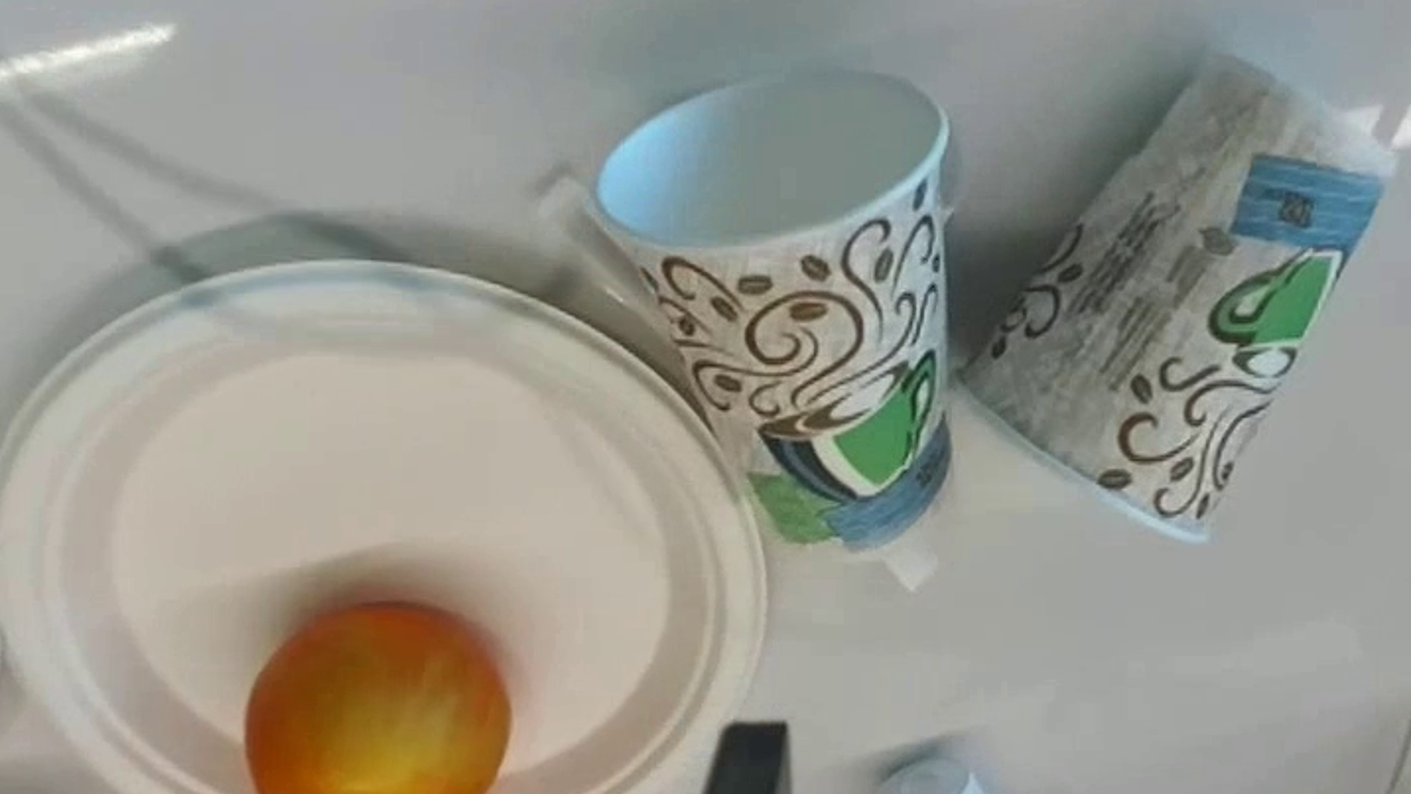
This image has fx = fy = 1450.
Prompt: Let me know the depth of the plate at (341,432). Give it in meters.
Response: 0.422 m, roughly.

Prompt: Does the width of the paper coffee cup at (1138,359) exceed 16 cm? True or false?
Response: false

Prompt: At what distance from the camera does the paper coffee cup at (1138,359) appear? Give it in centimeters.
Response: About 37.5 cm.

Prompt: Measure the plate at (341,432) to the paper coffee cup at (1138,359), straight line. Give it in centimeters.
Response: It comes to 23.1 cm.

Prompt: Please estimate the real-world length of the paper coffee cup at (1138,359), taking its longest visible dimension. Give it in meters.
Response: About 0.110 m, I think.

